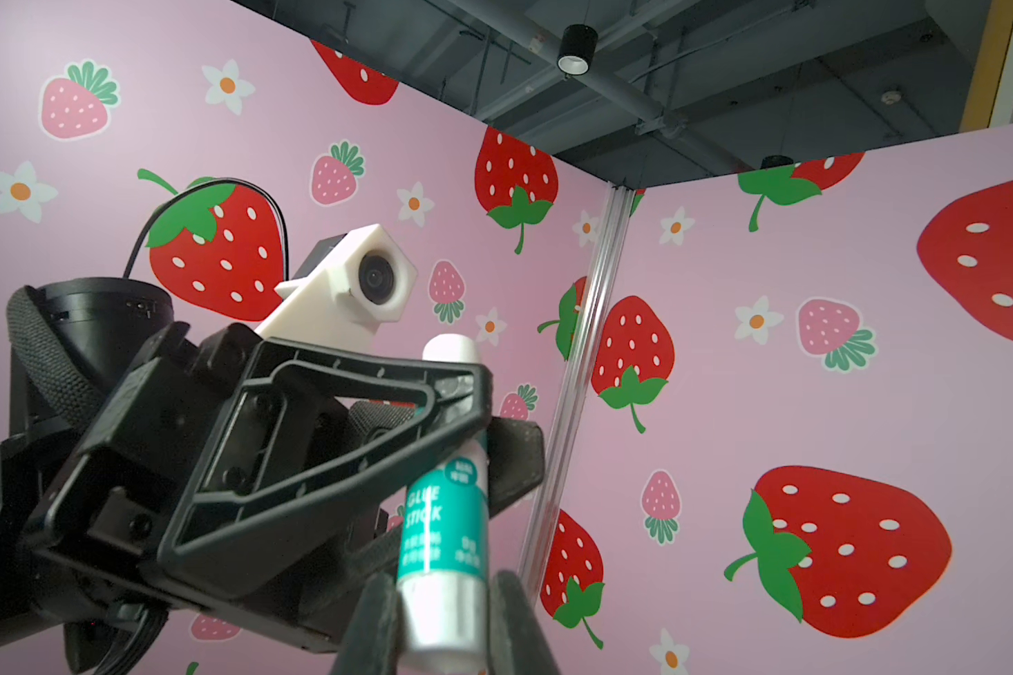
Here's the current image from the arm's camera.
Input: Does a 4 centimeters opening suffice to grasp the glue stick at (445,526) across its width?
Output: Yes.
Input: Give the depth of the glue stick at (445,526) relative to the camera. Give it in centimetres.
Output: About 9.4 centimeters.
